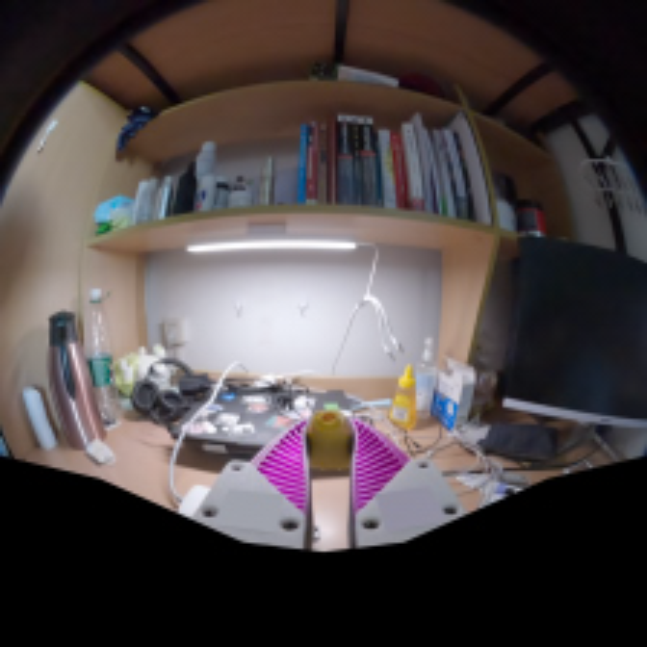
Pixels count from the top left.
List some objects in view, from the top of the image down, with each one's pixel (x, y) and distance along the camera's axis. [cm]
- book: [408, 140]; 41.3 cm
- book: [385, 140]; 45.8 cm
- book: [397, 145]; 45.5 cm
- book: [345, 166]; 44.7 cm
- book: [480, 200]; 41.4 cm
- white cylindrical bottle: [426, 371]; 58.4 cm
- black headphones: [163, 408]; 46.3 cm
- yellow glue bottle: [402, 411]; 52.6 cm

